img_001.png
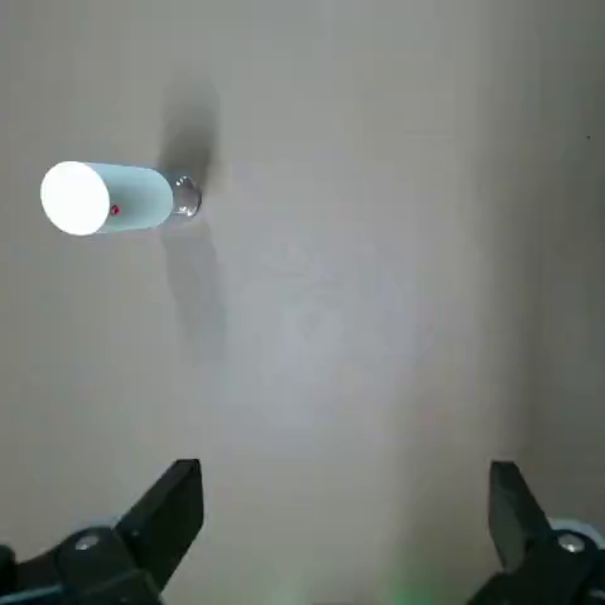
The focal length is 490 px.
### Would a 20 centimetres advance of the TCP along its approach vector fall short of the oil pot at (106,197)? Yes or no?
yes

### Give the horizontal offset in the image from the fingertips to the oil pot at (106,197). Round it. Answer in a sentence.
The side-to-side move that centers the gripper on the oil pot at (106,197) is 21 centimetres left.

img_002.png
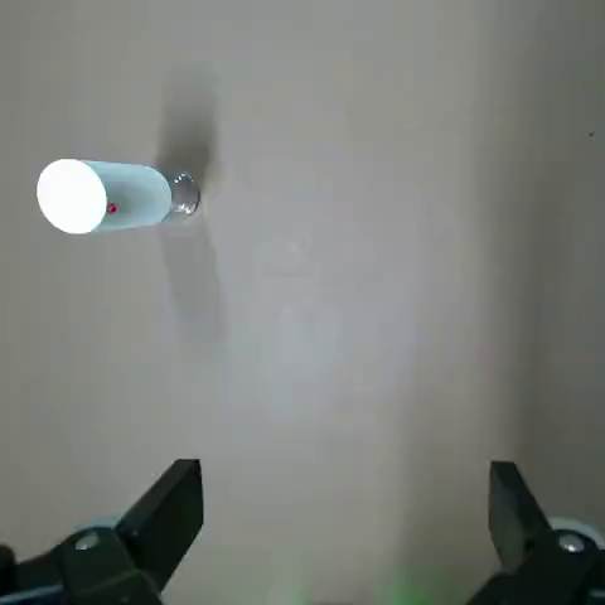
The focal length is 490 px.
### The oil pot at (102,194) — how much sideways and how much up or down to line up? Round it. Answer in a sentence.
Before approaching the oil pot at (102,194), the arm must first move 21 centimetres left and 11 centimetres up.

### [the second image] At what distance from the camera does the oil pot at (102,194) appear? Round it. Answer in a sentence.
Looking through the camera, the oil pot at (102,194) is about 39 centimetres away.

